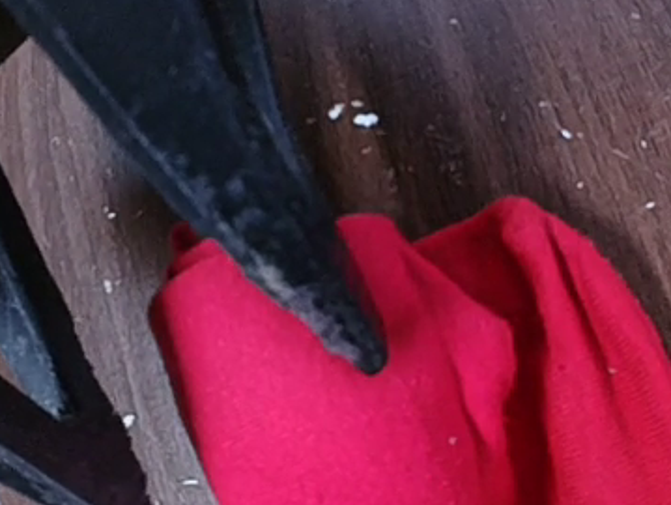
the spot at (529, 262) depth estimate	9.5 centimetres
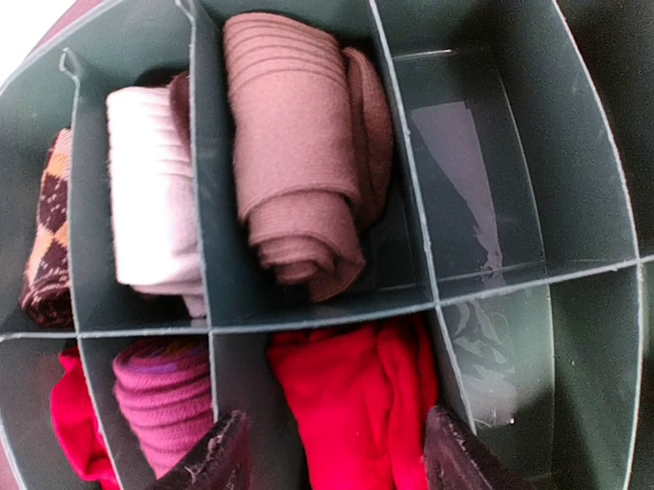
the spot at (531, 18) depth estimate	9.1 centimetres
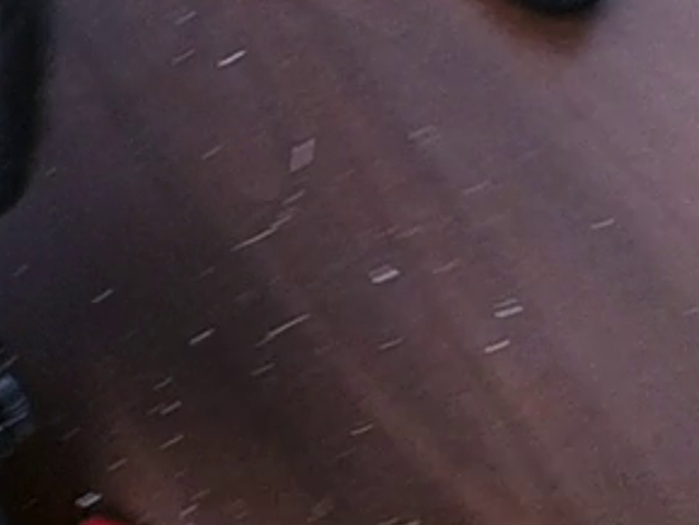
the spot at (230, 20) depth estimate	36.2 centimetres
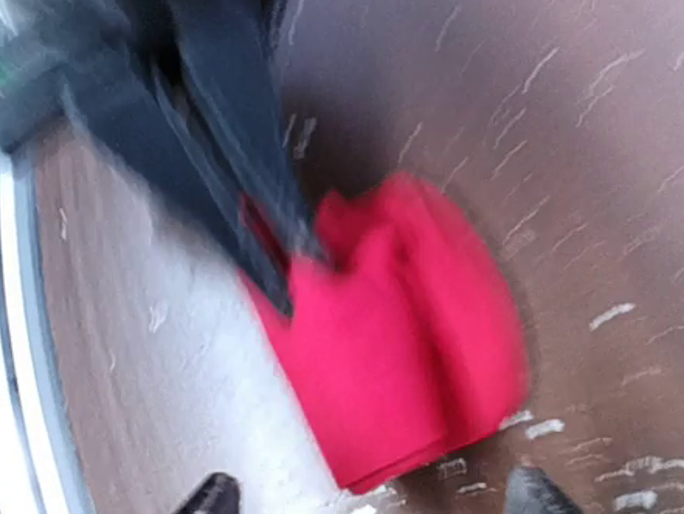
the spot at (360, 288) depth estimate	13.4 centimetres
